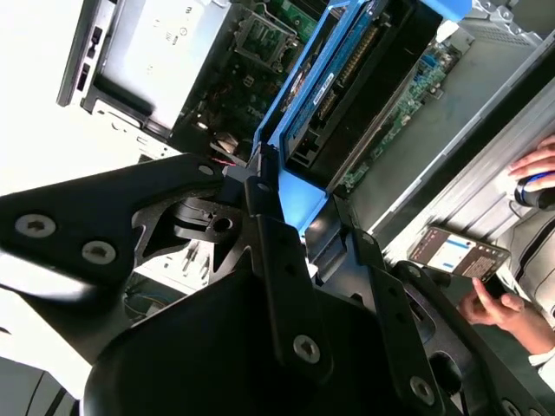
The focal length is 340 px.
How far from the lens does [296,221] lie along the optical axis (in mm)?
155

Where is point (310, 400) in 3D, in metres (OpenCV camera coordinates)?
(0.006, 0.035, 0.062)

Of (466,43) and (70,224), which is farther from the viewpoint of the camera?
(466,43)

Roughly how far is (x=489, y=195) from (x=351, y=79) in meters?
0.505

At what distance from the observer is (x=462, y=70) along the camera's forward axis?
0.409 meters

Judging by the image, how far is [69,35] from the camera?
283mm

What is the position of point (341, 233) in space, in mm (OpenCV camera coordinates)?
(25, 10, 130)

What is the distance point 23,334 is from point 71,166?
0.552 m

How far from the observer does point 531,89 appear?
0.290 meters

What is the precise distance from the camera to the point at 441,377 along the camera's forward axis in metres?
0.098

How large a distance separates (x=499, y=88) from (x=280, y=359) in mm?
354

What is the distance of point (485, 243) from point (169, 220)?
0.612m

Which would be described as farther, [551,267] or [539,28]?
[551,267]

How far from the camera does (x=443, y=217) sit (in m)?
0.560

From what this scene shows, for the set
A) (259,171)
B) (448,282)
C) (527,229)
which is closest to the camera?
(259,171)

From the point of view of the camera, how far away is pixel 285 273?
81 millimetres

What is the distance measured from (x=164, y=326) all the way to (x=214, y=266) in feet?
0.149

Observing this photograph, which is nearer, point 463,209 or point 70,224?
point 70,224

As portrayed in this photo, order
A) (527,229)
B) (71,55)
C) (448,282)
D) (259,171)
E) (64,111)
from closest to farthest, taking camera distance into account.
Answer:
1. (259,171)
2. (71,55)
3. (64,111)
4. (448,282)
5. (527,229)

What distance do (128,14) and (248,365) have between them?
0.314m

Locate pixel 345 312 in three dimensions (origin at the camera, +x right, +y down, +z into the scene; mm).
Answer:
(18, 27, 87)

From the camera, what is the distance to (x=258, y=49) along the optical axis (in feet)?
1.379

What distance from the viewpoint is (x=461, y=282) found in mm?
627
